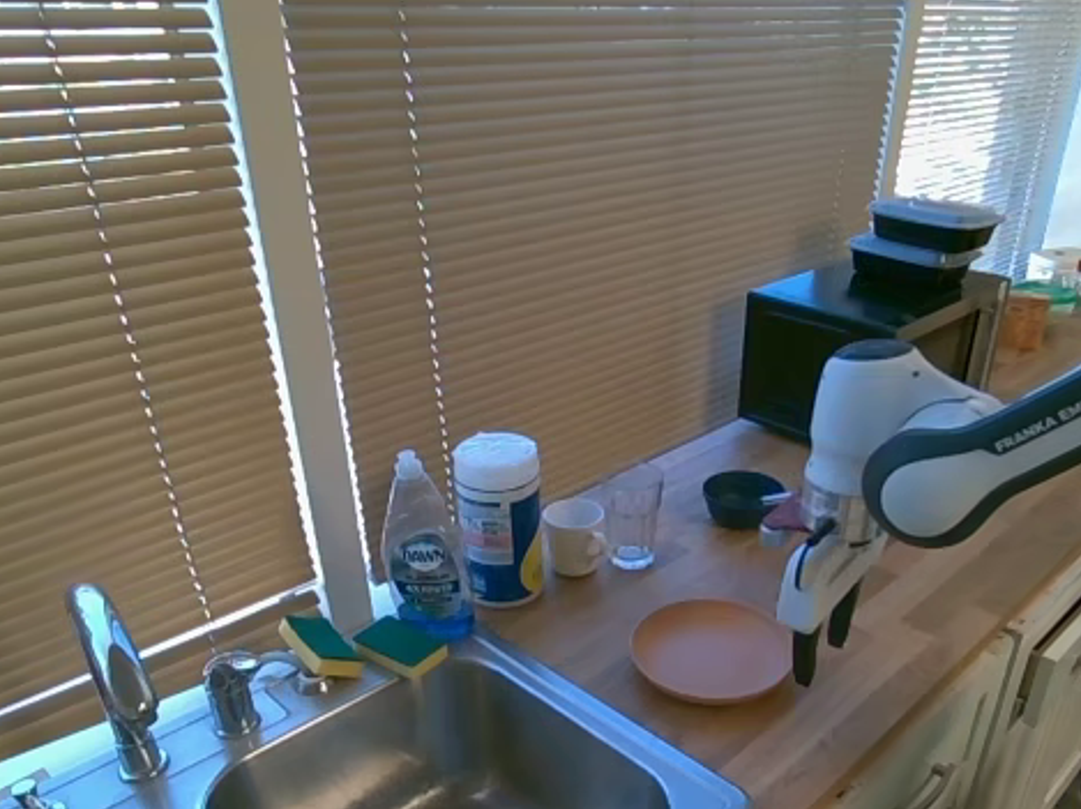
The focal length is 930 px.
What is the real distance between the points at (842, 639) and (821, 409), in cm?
29.7
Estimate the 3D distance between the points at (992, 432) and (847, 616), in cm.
34.9
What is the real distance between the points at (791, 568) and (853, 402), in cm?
16.0
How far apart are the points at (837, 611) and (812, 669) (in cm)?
9.2
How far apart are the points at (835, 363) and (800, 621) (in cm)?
23.8
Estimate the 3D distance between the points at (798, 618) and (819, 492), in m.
0.12
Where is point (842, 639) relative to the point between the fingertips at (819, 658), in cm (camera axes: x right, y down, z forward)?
3.1, -1.8, 2.1
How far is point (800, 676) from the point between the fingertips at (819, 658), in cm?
4.8
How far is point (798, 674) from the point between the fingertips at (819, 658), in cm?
4.9
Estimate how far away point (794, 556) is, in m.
0.86
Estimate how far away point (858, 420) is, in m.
0.81
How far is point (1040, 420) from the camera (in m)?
0.67
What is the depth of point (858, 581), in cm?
98.5
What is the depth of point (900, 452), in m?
0.73
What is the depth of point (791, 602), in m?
0.86
